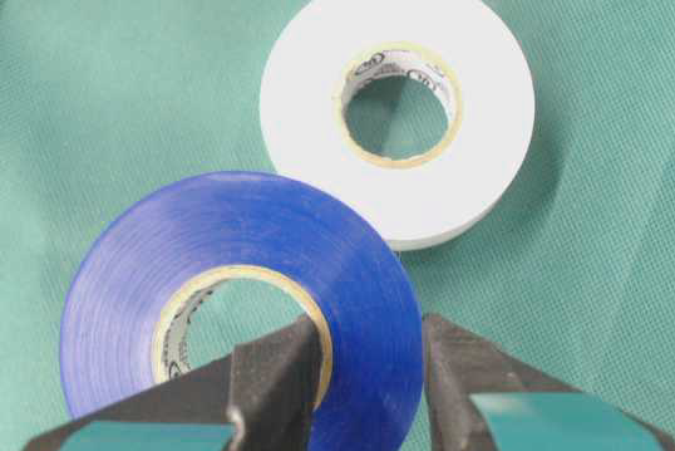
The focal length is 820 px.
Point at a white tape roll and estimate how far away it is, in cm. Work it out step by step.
Location: (449, 44)
Endpoints: (262, 124), (532, 124)
Apparent span = 532 − 262 = 270 px
Actual span ≈ 7.4 cm
Distance = focal length × actual span / apparent span = 820 × 7.4 / 270 = 22.5 cm
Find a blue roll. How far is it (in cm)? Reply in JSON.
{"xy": [207, 222], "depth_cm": 14.5}
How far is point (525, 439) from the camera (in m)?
0.09
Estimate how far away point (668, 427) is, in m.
0.23
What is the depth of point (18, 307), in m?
0.23
